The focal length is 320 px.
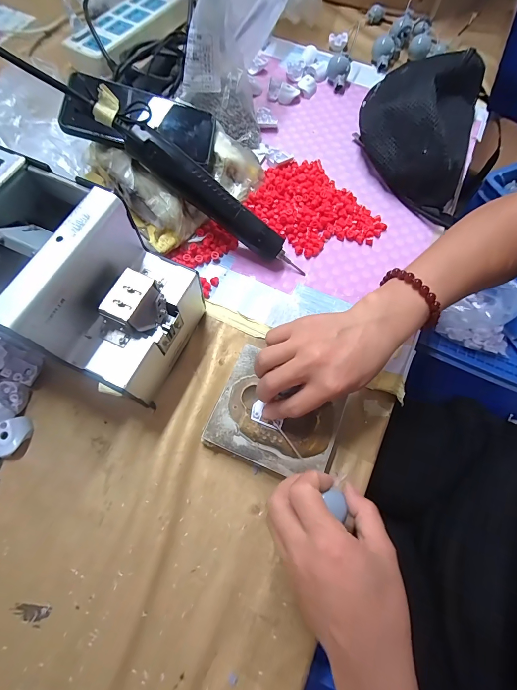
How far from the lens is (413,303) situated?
26.3cm

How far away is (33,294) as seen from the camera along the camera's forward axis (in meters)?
0.209

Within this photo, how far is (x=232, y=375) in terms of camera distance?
1.034 ft

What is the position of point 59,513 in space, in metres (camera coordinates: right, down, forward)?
(-0.181, 0.154, 0.289)

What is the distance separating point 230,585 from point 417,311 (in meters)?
0.280

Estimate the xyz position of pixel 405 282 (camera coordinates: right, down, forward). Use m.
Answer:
(0.125, -0.053, 0.270)

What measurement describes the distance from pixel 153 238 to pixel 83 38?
0.456 m

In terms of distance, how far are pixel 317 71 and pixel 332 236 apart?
0.361 meters

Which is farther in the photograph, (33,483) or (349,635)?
(33,483)

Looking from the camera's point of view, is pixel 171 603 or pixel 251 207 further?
pixel 251 207

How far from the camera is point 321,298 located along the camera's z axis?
0.379 meters

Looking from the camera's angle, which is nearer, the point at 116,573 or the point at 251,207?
the point at 116,573

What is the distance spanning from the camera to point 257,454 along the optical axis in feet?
0.945

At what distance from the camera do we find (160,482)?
29.7cm

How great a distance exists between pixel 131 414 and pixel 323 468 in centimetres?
19.5

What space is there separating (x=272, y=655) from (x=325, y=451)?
0.165m

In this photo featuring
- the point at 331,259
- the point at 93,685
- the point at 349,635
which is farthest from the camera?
the point at 331,259

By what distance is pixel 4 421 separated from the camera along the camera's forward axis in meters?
0.304

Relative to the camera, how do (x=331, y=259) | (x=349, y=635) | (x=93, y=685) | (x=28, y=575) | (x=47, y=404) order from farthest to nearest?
(x=331, y=259), (x=47, y=404), (x=28, y=575), (x=93, y=685), (x=349, y=635)

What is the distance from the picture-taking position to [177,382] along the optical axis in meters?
0.334

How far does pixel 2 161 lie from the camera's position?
0.821ft

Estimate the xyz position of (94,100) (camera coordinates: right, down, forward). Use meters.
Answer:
(-0.171, -0.254, 0.329)

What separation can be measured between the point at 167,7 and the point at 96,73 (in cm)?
19.7
